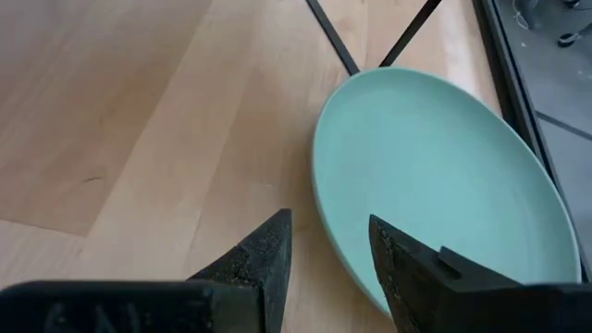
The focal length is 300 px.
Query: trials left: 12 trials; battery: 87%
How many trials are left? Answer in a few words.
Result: 12 trials
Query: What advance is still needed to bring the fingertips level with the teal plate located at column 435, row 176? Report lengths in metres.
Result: 0.106 m
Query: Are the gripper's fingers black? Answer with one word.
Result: Yes
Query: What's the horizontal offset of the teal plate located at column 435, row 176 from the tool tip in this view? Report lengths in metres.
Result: right by 0.089 m
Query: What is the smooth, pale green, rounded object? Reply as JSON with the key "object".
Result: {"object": "plate"}
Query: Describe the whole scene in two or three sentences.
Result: A pale green plate rests on a light wooden surface, partly between the two black fingers of a gripper. Two thin dark strips meet in a V shape just beyond the plate. A grey floor is visible past the dark edge of the surface on the right.
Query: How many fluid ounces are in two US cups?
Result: Two US cups hold 16 US fluid ounces.
